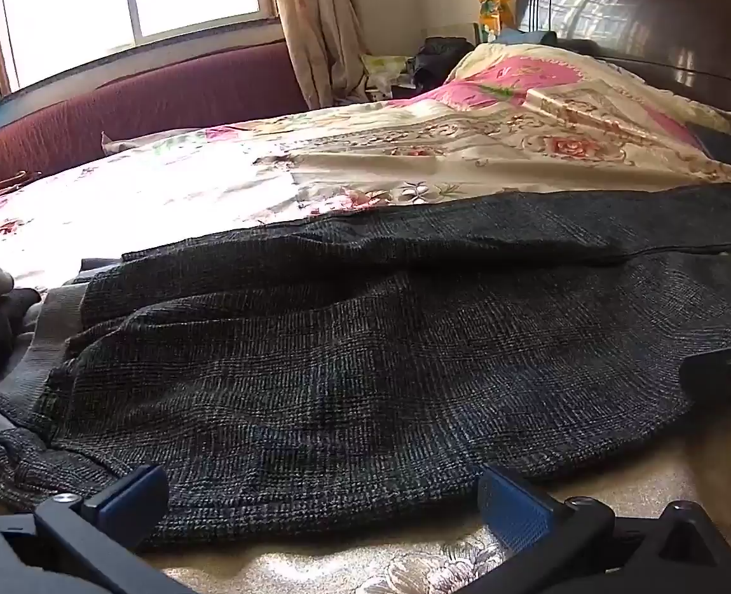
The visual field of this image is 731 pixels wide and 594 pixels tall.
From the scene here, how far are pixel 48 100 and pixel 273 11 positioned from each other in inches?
48.45

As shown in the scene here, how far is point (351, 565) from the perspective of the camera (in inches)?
5.23

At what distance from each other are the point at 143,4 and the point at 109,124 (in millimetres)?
732

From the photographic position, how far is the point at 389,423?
0.186 metres

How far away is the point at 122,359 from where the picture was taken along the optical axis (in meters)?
0.216

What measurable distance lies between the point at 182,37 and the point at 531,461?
2.554 m

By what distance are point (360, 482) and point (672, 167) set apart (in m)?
0.696

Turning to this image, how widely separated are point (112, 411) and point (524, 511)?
0.621ft

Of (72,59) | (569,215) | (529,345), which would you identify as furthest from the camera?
(72,59)

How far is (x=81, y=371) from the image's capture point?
20.7cm

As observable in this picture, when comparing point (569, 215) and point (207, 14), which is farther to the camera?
point (207, 14)

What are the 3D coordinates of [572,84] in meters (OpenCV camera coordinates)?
(0.463, -0.482, 0.912)

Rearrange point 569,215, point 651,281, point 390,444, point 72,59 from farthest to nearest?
1. point 72,59
2. point 569,215
3. point 651,281
4. point 390,444

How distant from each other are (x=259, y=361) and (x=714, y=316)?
271mm

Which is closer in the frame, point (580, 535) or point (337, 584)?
point (580, 535)

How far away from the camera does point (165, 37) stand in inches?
79.86

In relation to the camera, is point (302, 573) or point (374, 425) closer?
point (302, 573)

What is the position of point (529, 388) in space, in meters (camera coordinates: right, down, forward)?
(0.073, 0.039, 0.199)

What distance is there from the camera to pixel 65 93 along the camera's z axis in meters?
1.917

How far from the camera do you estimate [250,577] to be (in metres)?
0.130

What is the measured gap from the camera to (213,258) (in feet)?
0.861

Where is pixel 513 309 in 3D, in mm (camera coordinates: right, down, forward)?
(84, 6, 261)

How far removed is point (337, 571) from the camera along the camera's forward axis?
131 millimetres
